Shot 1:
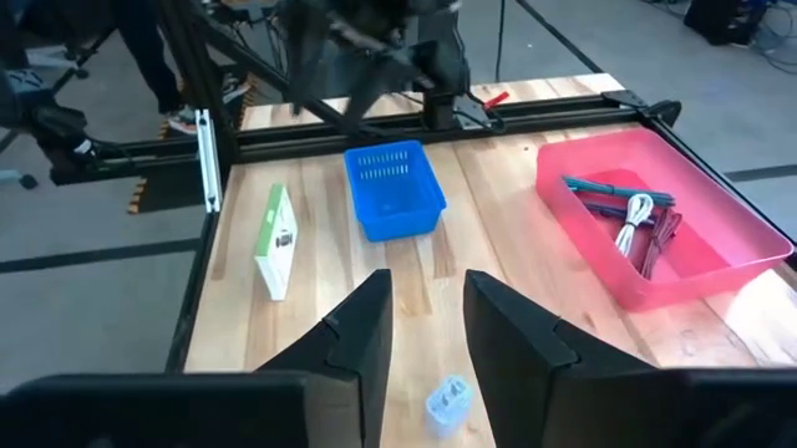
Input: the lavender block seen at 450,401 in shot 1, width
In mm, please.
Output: approximately 48 millimeters
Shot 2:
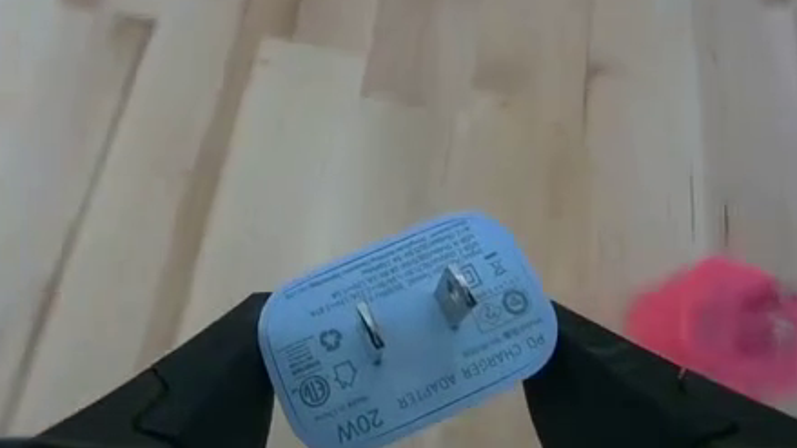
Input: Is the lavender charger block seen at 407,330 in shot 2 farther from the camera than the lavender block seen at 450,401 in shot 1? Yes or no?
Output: no
